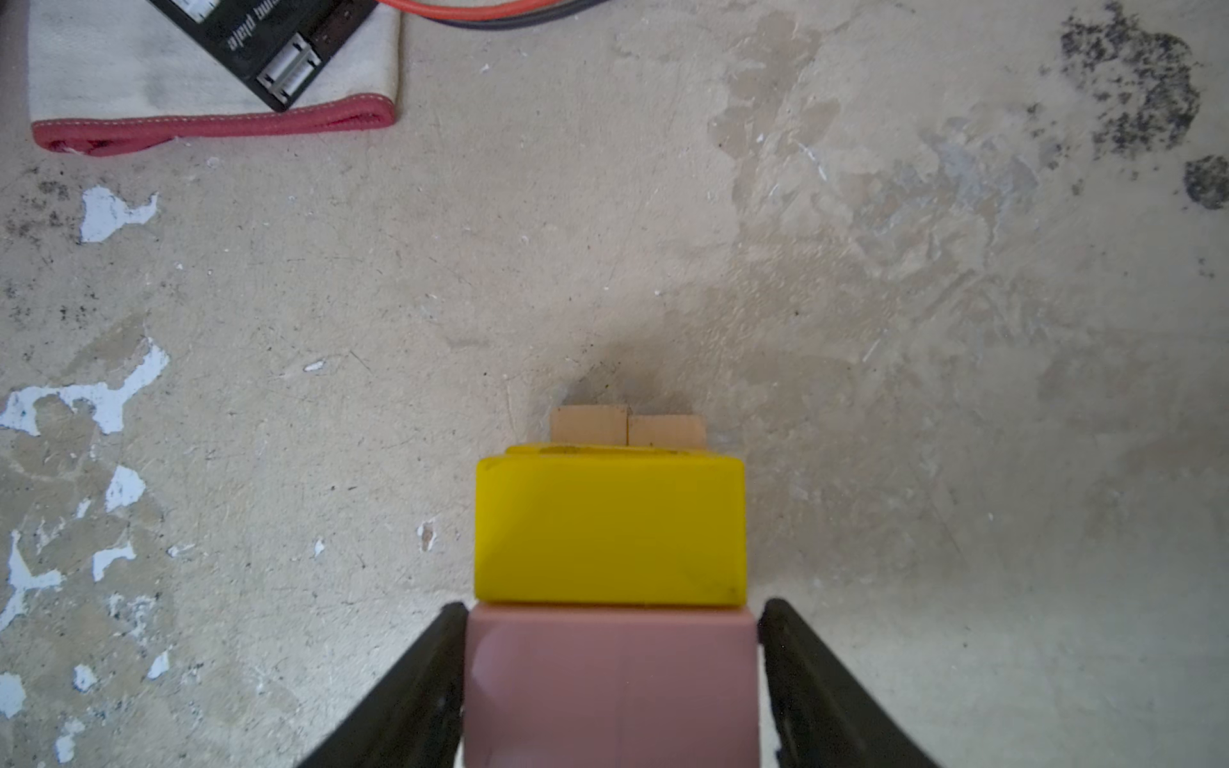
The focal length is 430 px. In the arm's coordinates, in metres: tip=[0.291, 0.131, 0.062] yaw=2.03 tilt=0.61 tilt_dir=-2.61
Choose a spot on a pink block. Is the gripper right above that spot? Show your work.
Pink block: at (591, 686)
Where the gripper would land: (608, 629)
Gap right in the image ~ -0.003 m
Gap up in the image ~ -0.005 m
Image right, in the arm's axes = (cos(yaw), sin(yaw)) = (cos(2.03), sin(2.03)) = (-0.443, 0.896)
Image up, in the arm's axes = (-sin(yaw), cos(yaw)) = (-0.896, -0.443)
Move = gap right * image right + gap up * image up = -0.003 * (-0.443, 0.896) + (-0.005) * (-0.896, -0.443) = (0.006, 0.000) m
Target = tip + move = (0.291, 0.131) + (0.006, 0.000) = (0.297, 0.131) m
Distance to move = sqrt(0.006**2 + 0.000**2) = 0.006 m
Lined up (within 0.02 m)? 0.006 < 0.02, so yes
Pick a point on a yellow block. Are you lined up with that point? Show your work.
Yellow block: at (603, 523)
Where the gripper would land: (608, 629)
Gap right in the image ~ -0.001 m
Gap up in the image ~ 0.021 m
Image right, in the arm's axes = (cos(yaw), sin(yaw)) = (cos(2.03), sin(2.03)) = (-0.443, 0.896)
Image up, in the arm's axes = (-sin(yaw), cos(yaw)) = (-0.896, -0.443)
Move = gap right * image right + gap up * image up = -0.001 * (-0.443, 0.896) + 0.021 * (-0.896, -0.443) = (-0.018, -0.010) m
Target = tip + move = (0.291, 0.131) + (-0.018, -0.010) = (0.273, 0.121) m
Distance to move = sqrt((-0.018)**2 + (-0.010)**2) = 0.021 m
Lined up (within 0.02 m)? 0.021 >= 0.02, so no
